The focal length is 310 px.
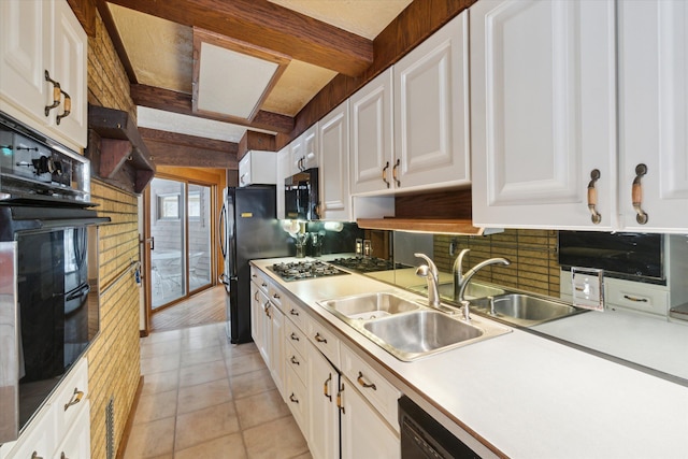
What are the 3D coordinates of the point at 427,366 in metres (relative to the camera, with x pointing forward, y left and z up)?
(1.03, -0.28, -0.46)

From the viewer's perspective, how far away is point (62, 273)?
95 centimetres

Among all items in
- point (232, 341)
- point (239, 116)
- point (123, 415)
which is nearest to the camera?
point (123, 415)

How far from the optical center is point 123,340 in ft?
6.49

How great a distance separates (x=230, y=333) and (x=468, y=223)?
3075 mm

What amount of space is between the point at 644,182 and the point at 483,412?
0.68 m

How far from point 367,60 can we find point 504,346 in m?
1.53

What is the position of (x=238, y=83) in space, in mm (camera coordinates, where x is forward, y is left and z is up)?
(2029, 697, 963)

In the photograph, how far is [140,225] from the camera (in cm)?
380

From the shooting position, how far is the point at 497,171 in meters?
1.05

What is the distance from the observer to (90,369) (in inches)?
51.9

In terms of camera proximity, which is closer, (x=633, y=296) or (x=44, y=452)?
(x=44, y=452)

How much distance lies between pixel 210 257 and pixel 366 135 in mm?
5148

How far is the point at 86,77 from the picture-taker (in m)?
1.20

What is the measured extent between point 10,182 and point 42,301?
12.8 inches

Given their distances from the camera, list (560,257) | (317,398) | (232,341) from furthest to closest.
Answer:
1. (232,341)
2. (317,398)
3. (560,257)

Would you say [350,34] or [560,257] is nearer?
[560,257]

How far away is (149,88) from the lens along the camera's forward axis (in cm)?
237

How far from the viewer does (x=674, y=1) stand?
68 centimetres

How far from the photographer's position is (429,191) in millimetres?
1808

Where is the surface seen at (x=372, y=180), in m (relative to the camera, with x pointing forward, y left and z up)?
(1.75, -0.16, 0.28)

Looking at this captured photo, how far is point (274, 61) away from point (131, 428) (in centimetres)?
254

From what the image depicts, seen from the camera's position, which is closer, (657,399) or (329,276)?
(657,399)
